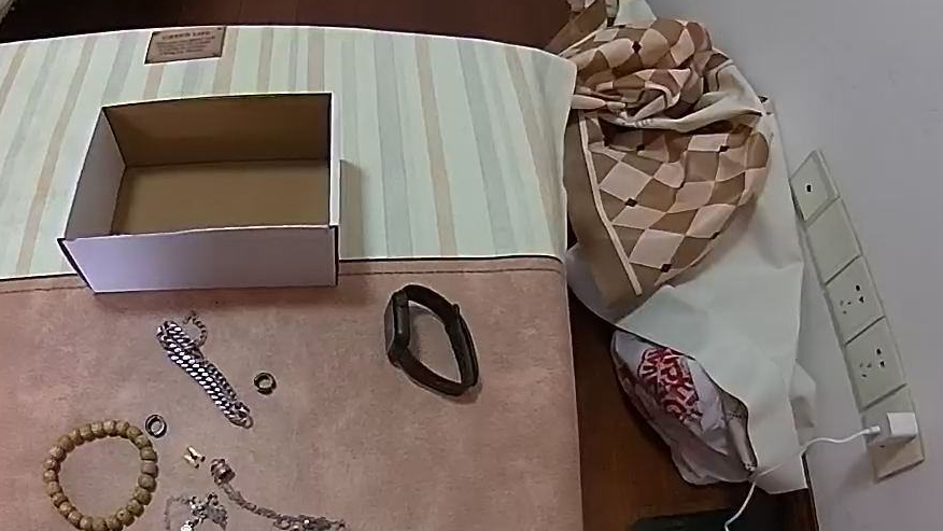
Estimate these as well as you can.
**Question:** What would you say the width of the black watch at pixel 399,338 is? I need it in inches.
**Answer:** 2.2 in.

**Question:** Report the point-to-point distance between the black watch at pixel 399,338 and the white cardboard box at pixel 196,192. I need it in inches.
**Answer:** 7.8 in.

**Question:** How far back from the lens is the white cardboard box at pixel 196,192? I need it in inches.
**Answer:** 18.7 in.

